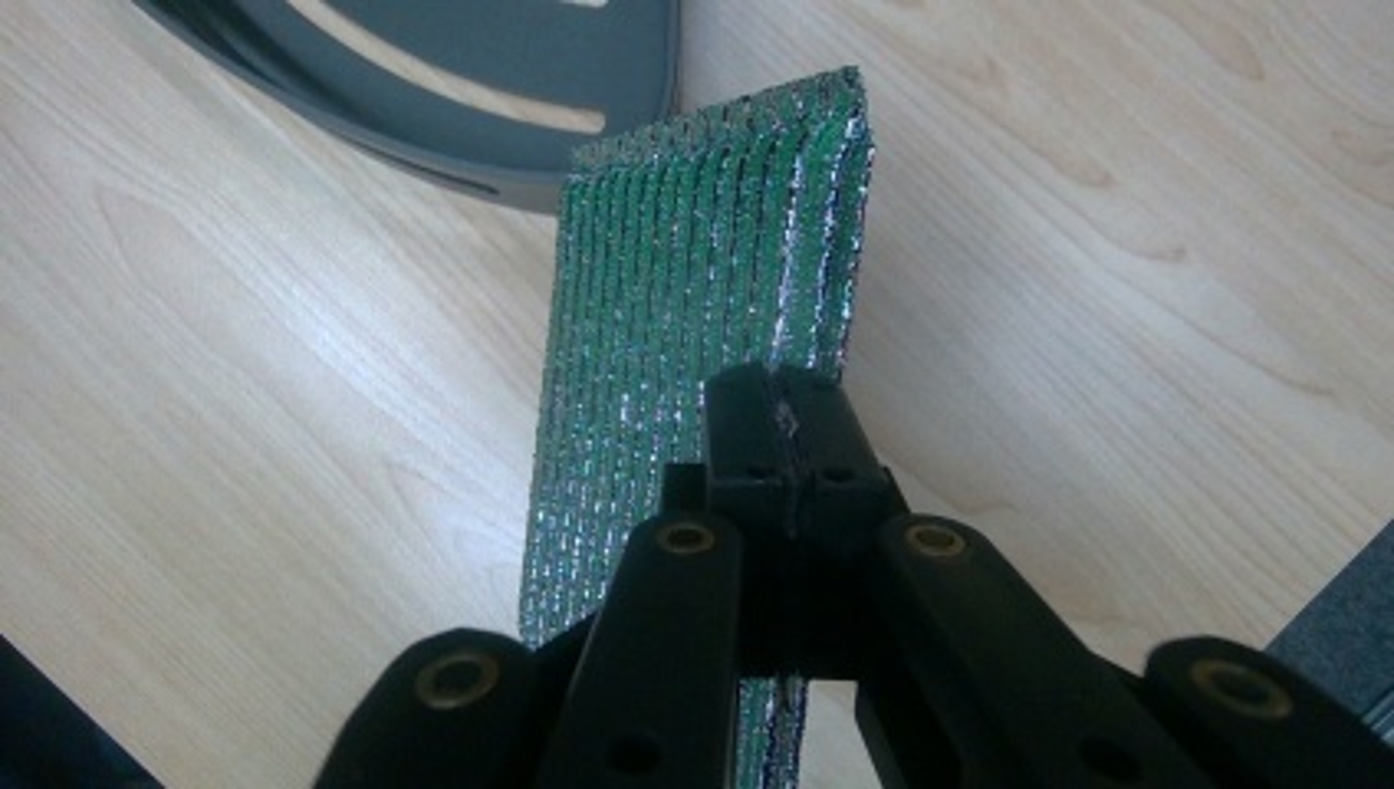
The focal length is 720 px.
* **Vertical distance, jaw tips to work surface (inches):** 5
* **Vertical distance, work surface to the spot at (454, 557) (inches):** 0
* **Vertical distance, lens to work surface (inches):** 9
